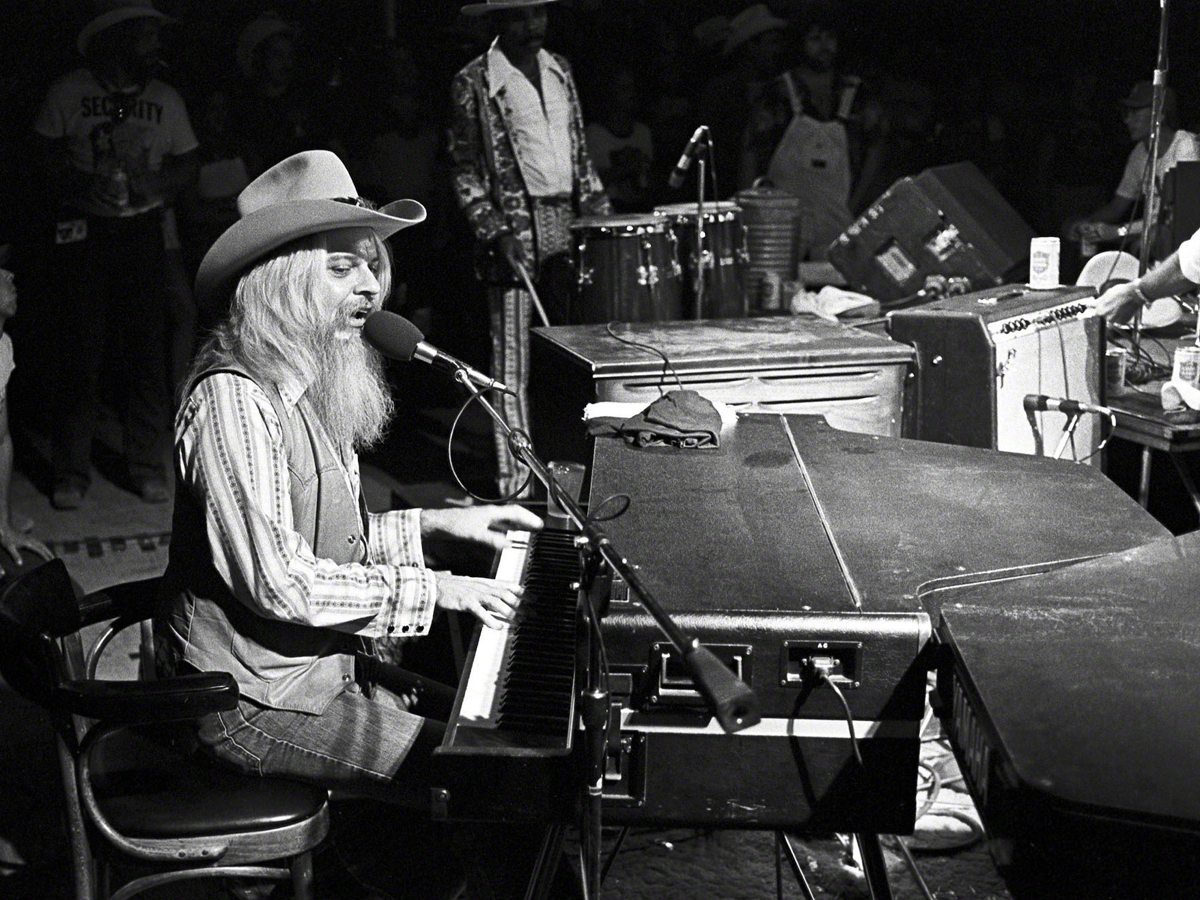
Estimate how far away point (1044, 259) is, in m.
5.16
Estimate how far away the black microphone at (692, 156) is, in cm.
585.5
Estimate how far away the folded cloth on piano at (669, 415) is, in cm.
330.9
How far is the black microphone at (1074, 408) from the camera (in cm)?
452.7
